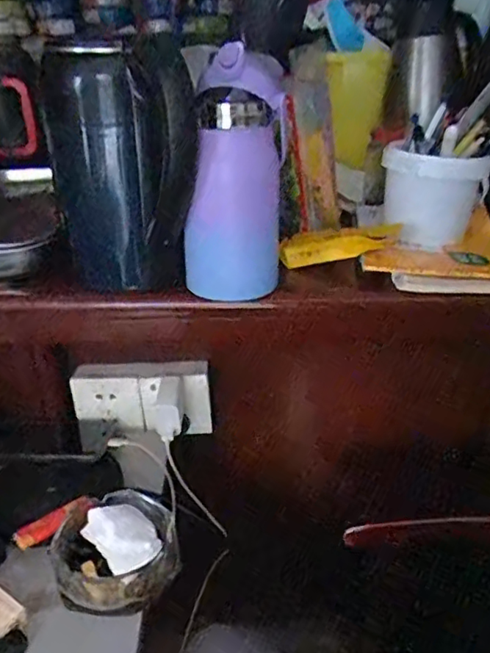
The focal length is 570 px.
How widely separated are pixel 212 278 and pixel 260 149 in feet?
0.453

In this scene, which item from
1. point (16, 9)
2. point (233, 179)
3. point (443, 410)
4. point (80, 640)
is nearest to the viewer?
point (233, 179)

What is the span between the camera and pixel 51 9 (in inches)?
99.47

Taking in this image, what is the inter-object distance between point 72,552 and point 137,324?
0.297 metres

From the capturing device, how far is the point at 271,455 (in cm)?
78.4

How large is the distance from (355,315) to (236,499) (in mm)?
335

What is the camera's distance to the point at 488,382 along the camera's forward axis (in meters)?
0.666

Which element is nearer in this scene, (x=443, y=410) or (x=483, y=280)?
(x=483, y=280)

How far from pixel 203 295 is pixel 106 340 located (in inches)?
7.86

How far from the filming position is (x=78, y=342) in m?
0.759

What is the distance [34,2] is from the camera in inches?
98.40

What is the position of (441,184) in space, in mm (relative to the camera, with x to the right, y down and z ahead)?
(226, -163, 661)

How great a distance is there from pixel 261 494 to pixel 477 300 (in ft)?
1.299

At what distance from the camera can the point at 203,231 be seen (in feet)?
1.924

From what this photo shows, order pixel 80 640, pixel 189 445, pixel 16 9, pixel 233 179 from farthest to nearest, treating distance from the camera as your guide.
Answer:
pixel 16 9
pixel 189 445
pixel 80 640
pixel 233 179

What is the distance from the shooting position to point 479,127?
2.203 feet

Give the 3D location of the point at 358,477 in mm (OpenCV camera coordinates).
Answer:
(151, 201, 759)

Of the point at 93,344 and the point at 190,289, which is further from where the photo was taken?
the point at 93,344

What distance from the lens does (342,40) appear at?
947 mm

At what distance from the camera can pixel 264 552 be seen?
0.798 metres

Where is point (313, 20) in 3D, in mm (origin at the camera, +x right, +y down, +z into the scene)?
(117, -523, 997)

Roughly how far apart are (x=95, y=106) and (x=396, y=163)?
336 mm

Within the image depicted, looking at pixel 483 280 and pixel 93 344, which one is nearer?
pixel 483 280
